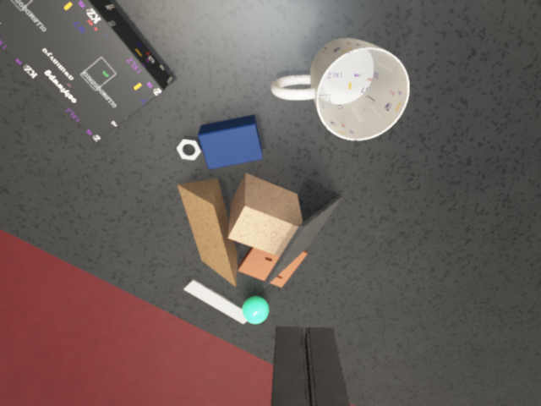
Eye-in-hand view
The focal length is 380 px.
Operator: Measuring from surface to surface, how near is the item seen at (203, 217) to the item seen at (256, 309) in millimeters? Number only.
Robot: 78
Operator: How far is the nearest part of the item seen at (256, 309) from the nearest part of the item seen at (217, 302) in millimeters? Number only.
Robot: 12
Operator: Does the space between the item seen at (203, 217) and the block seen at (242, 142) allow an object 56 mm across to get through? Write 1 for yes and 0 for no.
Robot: 0
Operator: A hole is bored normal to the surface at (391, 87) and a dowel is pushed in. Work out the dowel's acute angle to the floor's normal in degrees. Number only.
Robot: 87
